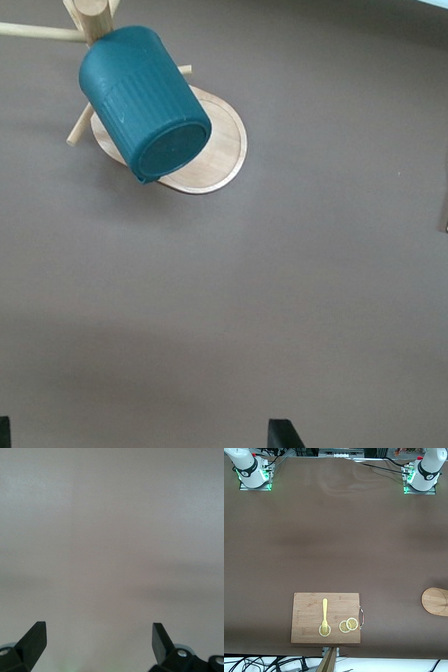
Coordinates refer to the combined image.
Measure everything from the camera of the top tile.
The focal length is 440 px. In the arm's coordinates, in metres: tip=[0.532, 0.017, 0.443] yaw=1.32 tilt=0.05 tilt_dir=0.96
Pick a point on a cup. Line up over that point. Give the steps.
Cup: pixel (143, 106)
Going straight down, the gripper lands at: (146, 273)
Gap right in the picture ≈ 0.002 m
Gap up in the picture ≈ 0.162 m
Picture right, in the arm's axes = (cos(yaw), sin(yaw)) = (cos(1.32), sin(1.32)) = (0.248, 0.969)
Picture up, in the arm's axes = (-sin(yaw), cos(yaw)) = (-0.969, 0.248)
Move = gap right · picture right + gap up · picture up = 0.002 · (0.248, 0.969) + 0.162 · (-0.969, 0.248) = (-0.156, 0.042) m
Target = tip + move = (0.532, 0.017) + (-0.156, 0.042) = (0.376, 0.059) m
Distance to move = √((-0.156)² + 0.042²) = 0.162 m
Lined up before the move (within 0.02 m)? 0.162 ≥ 0.02, so no
